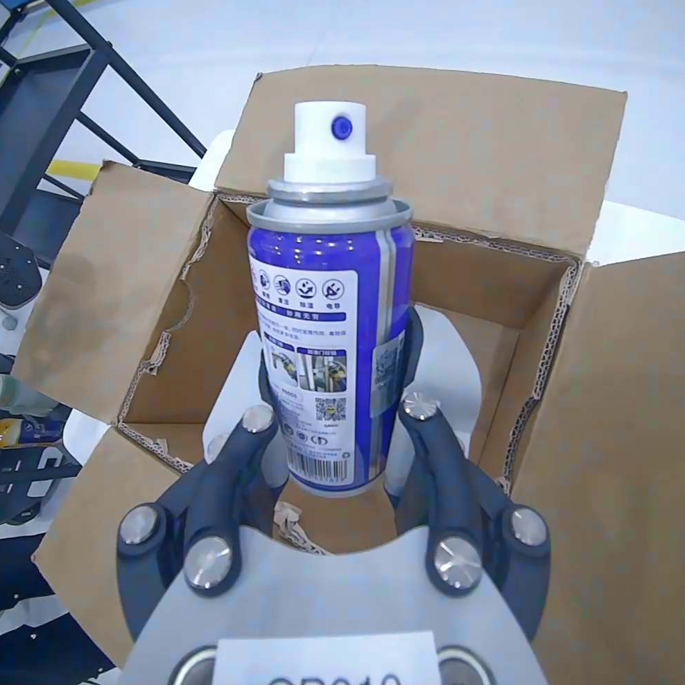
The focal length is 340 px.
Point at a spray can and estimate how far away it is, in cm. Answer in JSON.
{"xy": [329, 241], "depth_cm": 7.4}
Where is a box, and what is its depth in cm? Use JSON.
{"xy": [653, 439], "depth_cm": 14.0}
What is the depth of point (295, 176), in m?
0.078
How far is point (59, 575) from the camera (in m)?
0.235
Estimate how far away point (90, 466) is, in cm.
26.4
